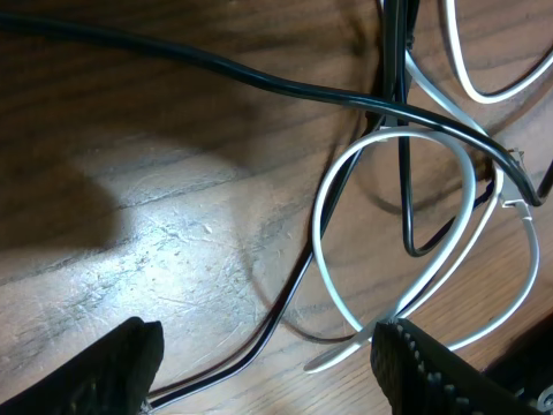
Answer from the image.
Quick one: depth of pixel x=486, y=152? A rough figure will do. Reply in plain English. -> Pixel x=486, y=152 is at a depth of 6 inches.
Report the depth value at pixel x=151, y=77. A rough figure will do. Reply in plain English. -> From the lens, pixel x=151, y=77 is about 4 inches away.
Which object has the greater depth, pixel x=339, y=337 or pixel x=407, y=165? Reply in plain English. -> Ranking pixel x=339, y=337 and pixel x=407, y=165 by depth, the farther comes out as pixel x=339, y=337.
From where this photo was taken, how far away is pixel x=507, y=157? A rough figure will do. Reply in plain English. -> Pixel x=507, y=157 appears at a camera distance of 6 inches.
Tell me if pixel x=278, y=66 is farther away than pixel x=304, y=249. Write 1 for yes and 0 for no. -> 0
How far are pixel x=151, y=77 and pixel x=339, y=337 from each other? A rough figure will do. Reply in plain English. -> A straight line from pixel x=151, y=77 to pixel x=339, y=337 would be 5 inches long.
